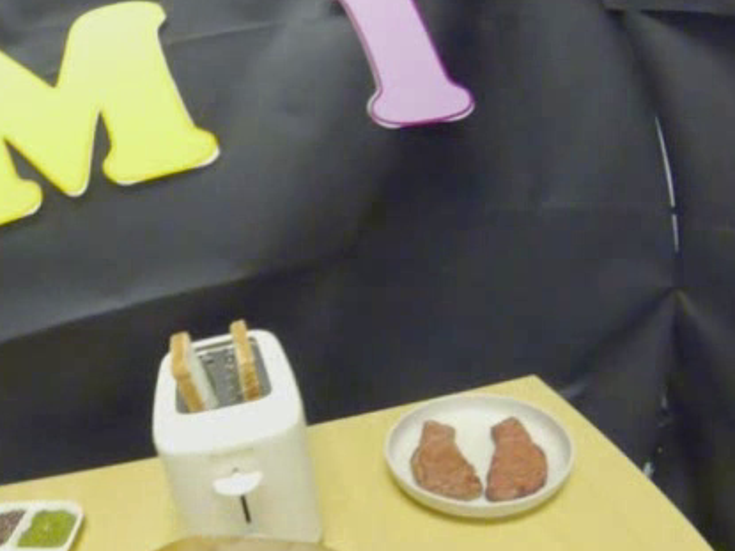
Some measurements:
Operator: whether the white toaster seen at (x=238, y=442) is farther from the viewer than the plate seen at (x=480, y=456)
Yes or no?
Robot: no
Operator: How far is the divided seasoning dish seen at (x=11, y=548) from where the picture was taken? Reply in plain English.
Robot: It's 45.2 centimetres away.
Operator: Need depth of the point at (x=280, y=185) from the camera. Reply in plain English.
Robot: 77.4 centimetres, roughly.
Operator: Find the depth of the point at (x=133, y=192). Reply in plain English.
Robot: I'd say 71.3 centimetres.
